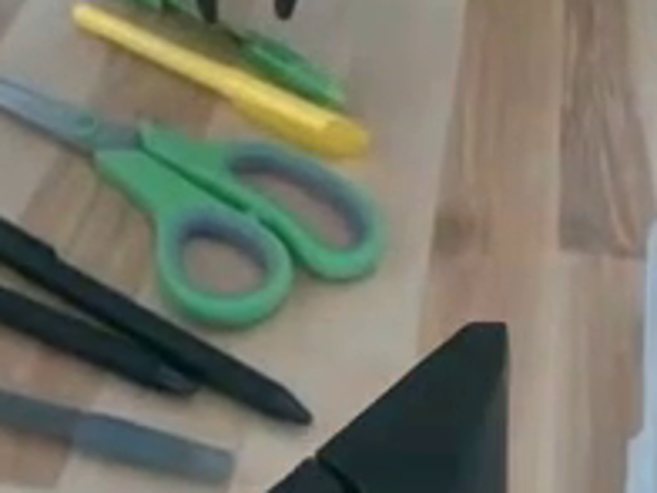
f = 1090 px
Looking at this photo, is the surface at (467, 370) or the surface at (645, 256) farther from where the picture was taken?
surface at (645, 256)
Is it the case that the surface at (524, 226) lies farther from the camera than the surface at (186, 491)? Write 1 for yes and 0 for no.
1
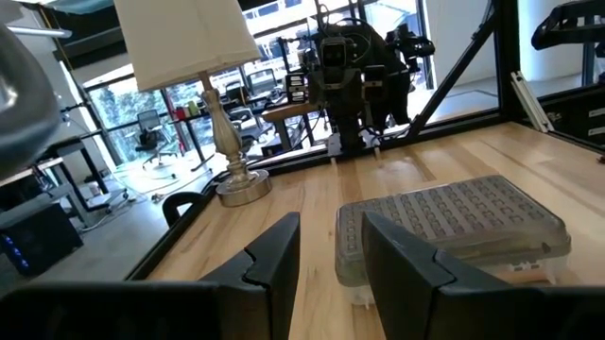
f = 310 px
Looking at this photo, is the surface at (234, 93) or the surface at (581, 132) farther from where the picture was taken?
surface at (234, 93)
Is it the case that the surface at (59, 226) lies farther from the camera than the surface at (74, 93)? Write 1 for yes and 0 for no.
0
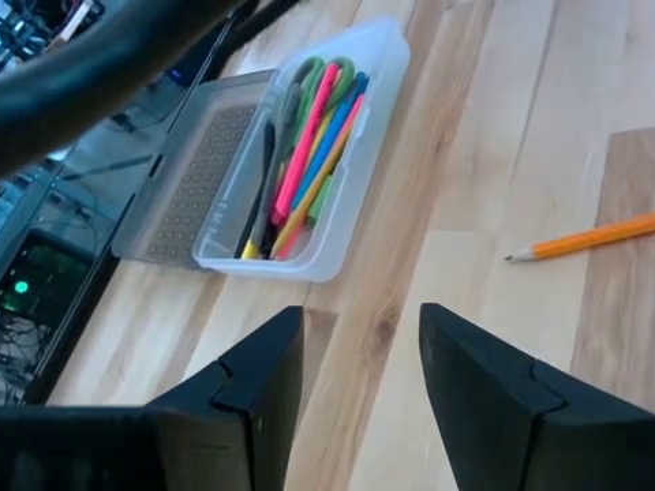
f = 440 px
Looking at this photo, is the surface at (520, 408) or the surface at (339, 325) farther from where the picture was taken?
surface at (339, 325)
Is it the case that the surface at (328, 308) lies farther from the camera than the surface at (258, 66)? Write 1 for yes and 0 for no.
0
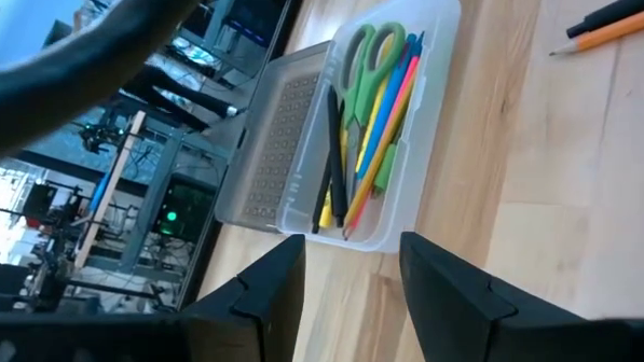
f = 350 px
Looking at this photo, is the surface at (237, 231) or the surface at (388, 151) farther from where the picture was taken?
surface at (237, 231)
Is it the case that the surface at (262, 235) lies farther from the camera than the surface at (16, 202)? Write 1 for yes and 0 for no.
0
